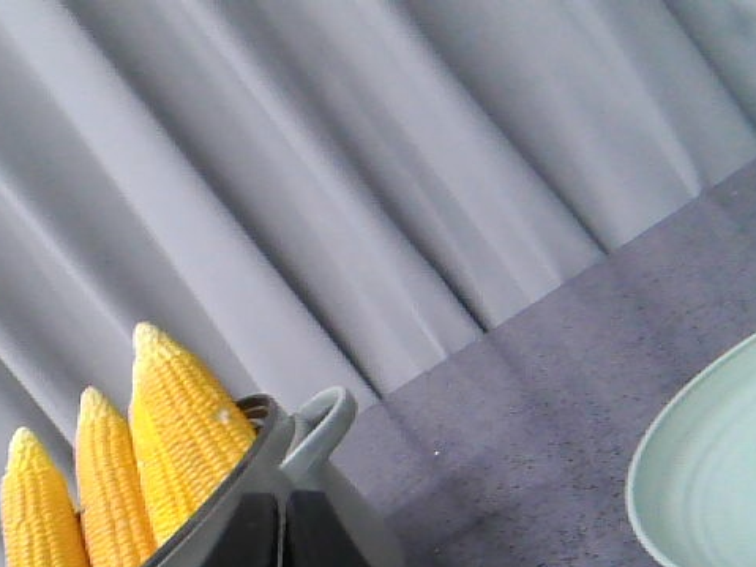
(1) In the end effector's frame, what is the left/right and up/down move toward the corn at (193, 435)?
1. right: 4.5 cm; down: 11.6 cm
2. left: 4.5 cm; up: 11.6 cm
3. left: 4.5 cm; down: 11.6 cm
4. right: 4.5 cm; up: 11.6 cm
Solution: 3. left: 4.5 cm; down: 11.6 cm
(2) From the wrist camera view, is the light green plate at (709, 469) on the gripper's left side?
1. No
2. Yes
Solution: 1. No
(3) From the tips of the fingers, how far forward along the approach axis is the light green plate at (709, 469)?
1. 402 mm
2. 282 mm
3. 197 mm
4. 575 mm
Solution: 3. 197 mm
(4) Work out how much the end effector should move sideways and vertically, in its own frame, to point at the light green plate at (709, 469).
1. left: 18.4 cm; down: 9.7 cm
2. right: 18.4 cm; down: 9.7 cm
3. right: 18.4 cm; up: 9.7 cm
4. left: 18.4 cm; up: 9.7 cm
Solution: 2. right: 18.4 cm; down: 9.7 cm
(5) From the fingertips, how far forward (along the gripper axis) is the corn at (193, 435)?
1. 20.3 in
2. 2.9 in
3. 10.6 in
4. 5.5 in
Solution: 3. 10.6 in
